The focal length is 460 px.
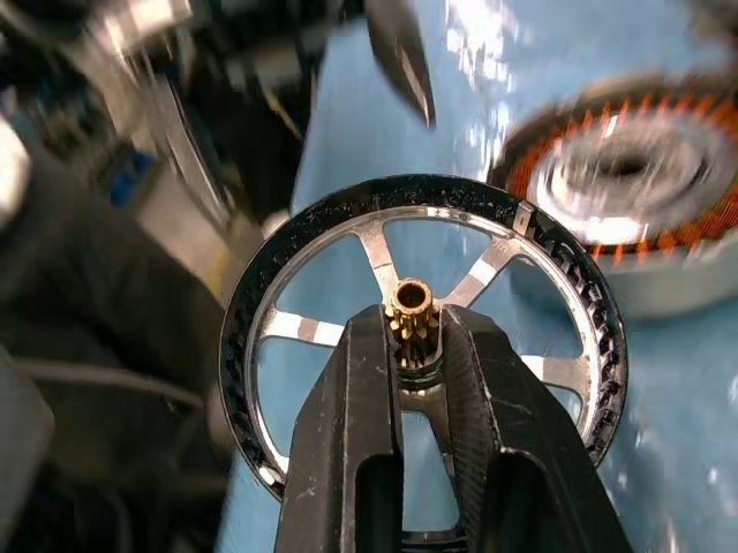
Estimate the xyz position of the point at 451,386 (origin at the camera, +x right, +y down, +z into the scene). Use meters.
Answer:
(0.016, 0.020, 0.082)

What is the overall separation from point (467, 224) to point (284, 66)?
0.342 ft

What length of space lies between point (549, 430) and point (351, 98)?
326 mm

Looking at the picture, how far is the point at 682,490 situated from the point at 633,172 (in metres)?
0.096

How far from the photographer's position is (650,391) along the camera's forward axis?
12.9 centimetres

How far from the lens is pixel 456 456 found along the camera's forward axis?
0.076 m

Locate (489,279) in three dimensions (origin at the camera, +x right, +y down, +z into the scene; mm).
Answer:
(32, 0, 115)

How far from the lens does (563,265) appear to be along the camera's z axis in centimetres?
11.5

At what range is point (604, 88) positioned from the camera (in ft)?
0.583

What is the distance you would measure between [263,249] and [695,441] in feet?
0.406

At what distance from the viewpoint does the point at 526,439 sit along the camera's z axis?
6.0 centimetres

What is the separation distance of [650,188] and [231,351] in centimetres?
13.4

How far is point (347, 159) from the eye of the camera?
0.294 meters

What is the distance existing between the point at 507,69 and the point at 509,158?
0.394 feet

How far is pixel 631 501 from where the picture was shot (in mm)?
117

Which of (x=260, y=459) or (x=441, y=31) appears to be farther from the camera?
(x=441, y=31)

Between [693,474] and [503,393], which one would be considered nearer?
[503,393]

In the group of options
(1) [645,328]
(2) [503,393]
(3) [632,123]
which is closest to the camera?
(2) [503,393]

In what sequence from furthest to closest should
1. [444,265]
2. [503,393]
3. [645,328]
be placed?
[444,265]
[645,328]
[503,393]

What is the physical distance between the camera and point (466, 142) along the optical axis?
9.69 inches

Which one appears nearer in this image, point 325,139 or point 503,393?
point 503,393

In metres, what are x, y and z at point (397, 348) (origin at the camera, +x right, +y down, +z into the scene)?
(0.007, 0.014, 0.093)

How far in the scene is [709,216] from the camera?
4.97 inches
